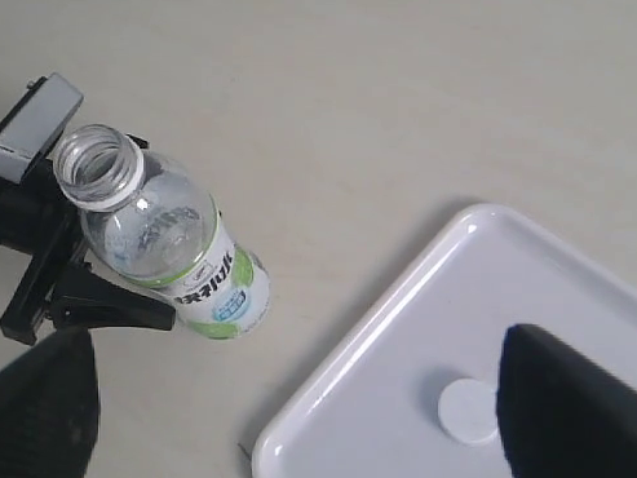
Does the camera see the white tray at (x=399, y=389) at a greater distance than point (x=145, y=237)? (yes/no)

Yes.

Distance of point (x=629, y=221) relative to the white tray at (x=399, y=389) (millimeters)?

Approx. 199 mm.

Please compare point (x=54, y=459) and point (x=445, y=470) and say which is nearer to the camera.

Point (x=54, y=459).

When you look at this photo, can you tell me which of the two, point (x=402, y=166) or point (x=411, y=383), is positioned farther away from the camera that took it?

Point (x=402, y=166).

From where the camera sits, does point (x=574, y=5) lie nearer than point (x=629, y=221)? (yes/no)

No.

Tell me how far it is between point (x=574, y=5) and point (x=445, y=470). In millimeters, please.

Approx. 386 mm.

